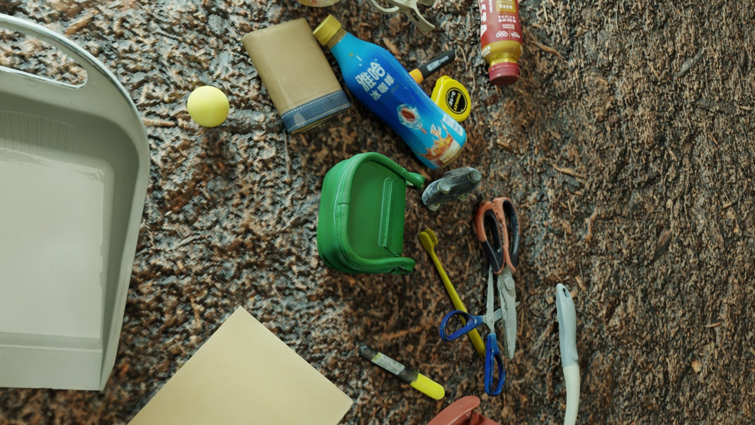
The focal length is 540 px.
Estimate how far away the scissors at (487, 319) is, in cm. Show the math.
Edges: (490, 267), (490, 396)
Real size across the view ≈ 16.3 cm
Size in the image = 396 - 267 = 129 px
Distance = focal length · real size / size in the image = 540 · 16.3 / 129 = 68.2 cm
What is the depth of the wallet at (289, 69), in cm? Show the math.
Edges: (271, 26), (322, 122)
Real size across the view ≈ 12.1 cm
Size in the image = √((322 - 271)² + (122 - 26)²) = 109 px
Distance = focal length · real size / size in the image = 540 · 12.1 / 109 = 59.9 cm
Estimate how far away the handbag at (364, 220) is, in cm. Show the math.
Edges: (370, 152), (370, 273)
Real size across the view ≈ 13.6 cm
Size in the image = 273 - 152 = 121 px
Distance = focal length · real size / size in the image = 540 · 13.6 / 121 = 60.7 cm
